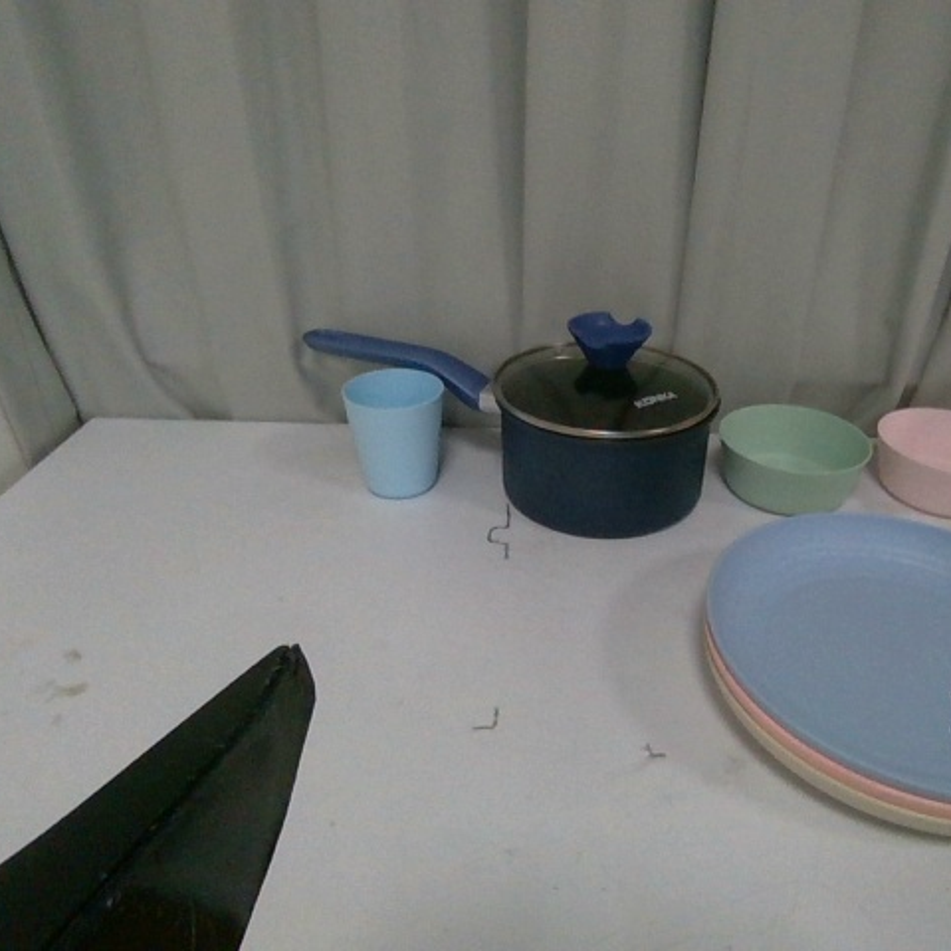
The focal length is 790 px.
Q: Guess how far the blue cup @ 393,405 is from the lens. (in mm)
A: I'd estimate 634 mm.
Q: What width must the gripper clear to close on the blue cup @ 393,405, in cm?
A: 6 cm
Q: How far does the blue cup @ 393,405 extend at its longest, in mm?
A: 104 mm.
